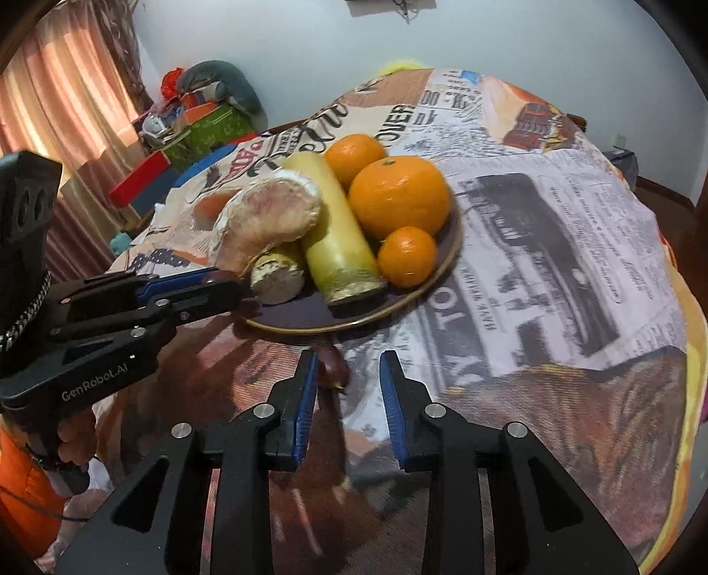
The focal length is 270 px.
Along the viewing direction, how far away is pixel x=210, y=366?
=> Somewhere near 15.9 centimetres.
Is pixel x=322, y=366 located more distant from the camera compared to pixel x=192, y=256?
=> no
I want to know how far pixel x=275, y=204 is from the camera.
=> 14.3 centimetres or so.
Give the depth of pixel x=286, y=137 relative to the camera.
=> Pixel x=286, y=137 sits about 40.4 centimetres away.
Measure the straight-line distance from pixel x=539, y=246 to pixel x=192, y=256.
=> Around 29.9 centimetres.
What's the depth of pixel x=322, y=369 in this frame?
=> Close to 12.5 centimetres.
